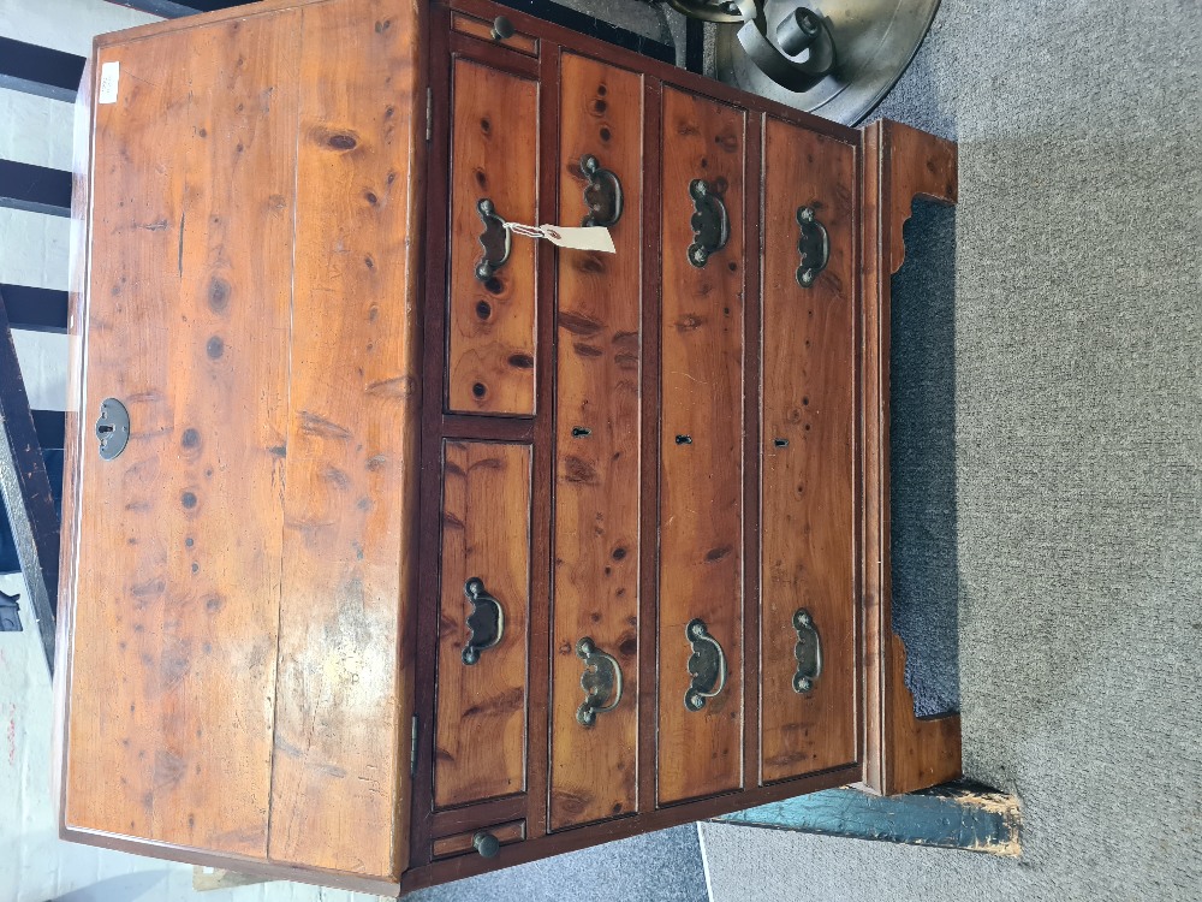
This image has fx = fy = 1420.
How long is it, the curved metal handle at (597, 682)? 0.10 m or so.
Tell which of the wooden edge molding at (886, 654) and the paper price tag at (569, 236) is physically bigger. my pick is the wooden edge molding
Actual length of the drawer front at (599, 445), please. About 0.85 m, I think.
